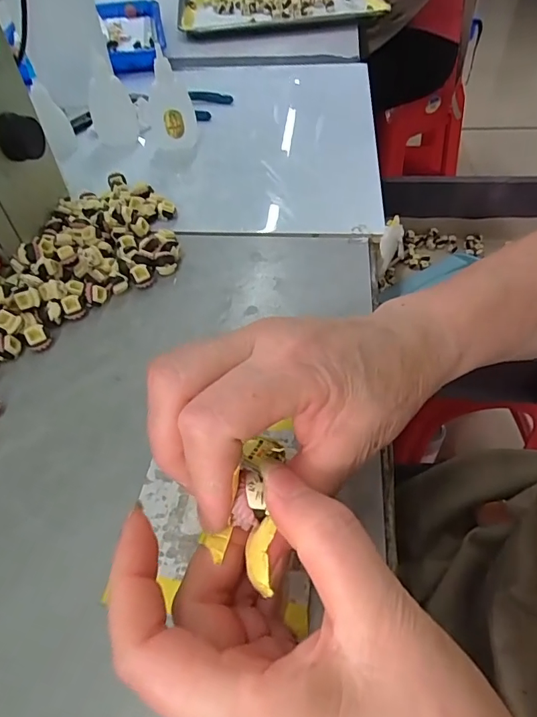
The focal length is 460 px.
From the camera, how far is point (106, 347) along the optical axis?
0.304 metres

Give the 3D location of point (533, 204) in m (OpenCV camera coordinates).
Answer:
(0.459, -0.267, 0.797)

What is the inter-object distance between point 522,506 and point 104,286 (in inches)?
13.38

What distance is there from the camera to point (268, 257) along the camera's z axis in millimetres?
358

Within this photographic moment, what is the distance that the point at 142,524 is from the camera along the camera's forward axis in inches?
6.31

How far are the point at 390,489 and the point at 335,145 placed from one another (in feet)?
1.598

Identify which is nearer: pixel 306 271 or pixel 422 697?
pixel 422 697

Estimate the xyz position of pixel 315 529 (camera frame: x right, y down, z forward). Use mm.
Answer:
(14, 53, 142)

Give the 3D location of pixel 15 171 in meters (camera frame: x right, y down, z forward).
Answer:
(-0.189, -0.139, 0.344)

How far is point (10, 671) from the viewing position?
7.58 inches

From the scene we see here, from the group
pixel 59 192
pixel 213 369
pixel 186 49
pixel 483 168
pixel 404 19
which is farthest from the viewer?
pixel 483 168

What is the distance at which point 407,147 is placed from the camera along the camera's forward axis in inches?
55.58

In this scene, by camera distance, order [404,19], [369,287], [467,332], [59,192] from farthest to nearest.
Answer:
[404,19] → [59,192] → [369,287] → [467,332]

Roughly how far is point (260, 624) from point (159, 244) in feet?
0.924

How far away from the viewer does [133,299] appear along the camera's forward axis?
334 mm

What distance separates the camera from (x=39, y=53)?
1.800 feet

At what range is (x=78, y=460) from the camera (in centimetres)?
25.1

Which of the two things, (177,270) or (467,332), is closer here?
(467,332)

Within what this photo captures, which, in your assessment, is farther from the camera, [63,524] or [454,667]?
[63,524]

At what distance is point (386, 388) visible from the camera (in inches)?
6.90

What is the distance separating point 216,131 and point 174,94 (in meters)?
0.061

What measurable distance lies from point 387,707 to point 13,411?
0.811ft

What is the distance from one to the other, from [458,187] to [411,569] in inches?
26.99
